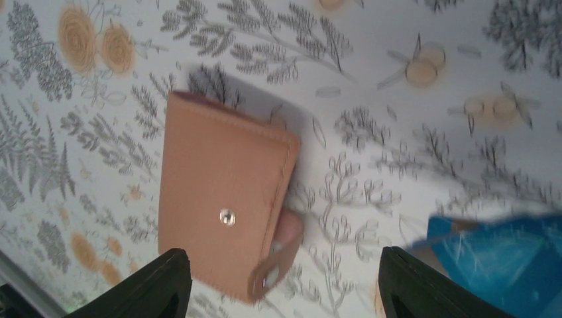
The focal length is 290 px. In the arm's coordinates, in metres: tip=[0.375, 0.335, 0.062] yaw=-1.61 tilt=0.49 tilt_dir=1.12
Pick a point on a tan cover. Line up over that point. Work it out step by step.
Tan cover: pixel (228, 160)
Where the gripper would land: (333, 208)
Error right in the image ≈ -0.048 m
Error up in the image ≈ 0.023 m
Image right, in the arm's axes = (cos(yaw), sin(yaw)) = (cos(-1.61), sin(-1.61)) = (-0.039, -0.999)
Image up, in the arm's axes = (-sin(yaw), cos(yaw)) = (0.999, -0.039)
Move = error right × image right + error up × image up = -0.048 × (-0.039, -0.999) + 0.023 × (0.999, -0.039) = (0.025, 0.047) m
New position = tip + move = (0.375, 0.335) + (0.025, 0.047) = (0.400, 0.382) m
Distance to move = √(0.025² + 0.047²) = 0.053 m
Lined up already (within 0.02 m)? 0.053 ≥ 0.02, so no
